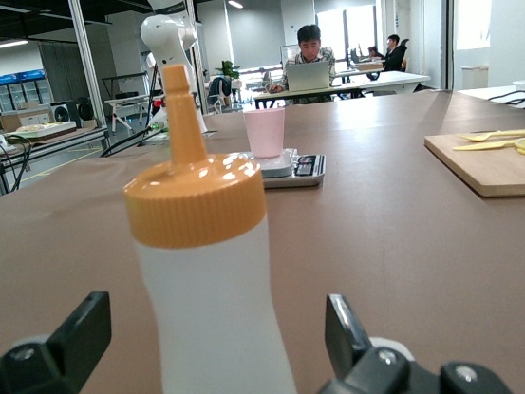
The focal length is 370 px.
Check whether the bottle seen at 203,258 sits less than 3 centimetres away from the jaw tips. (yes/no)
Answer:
no
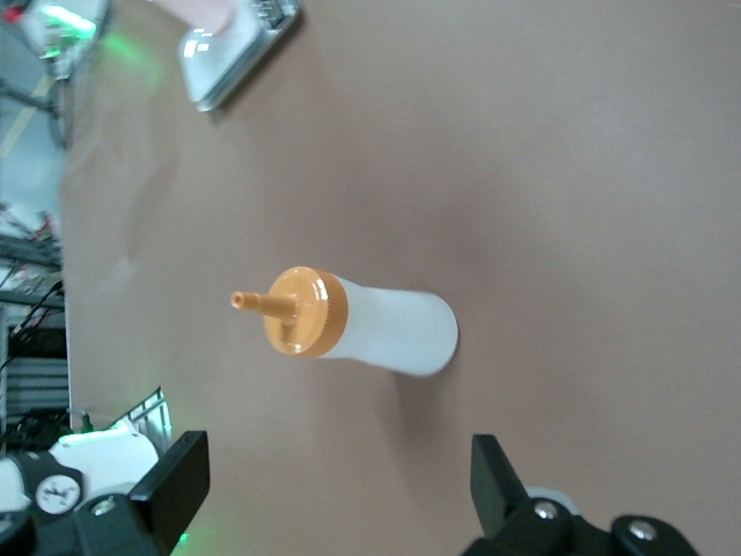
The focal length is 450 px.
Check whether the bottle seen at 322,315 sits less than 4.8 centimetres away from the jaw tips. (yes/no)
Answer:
no
